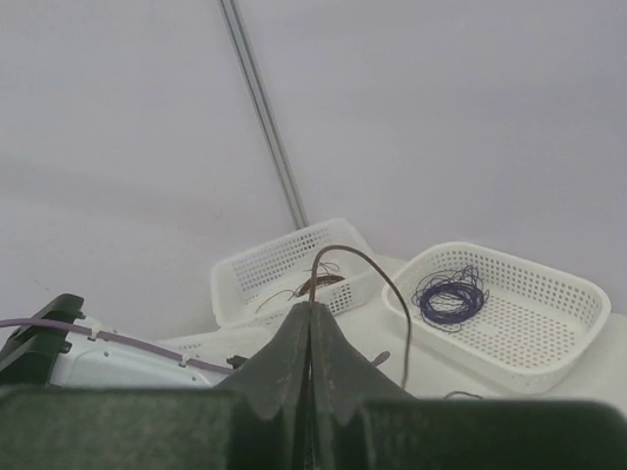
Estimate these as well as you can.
sensor-to-white basket seen at (541, 316) distance (millimetres) = 855
the white basket seen at (541, 316) tip-to-tip length (millimetres) = 356
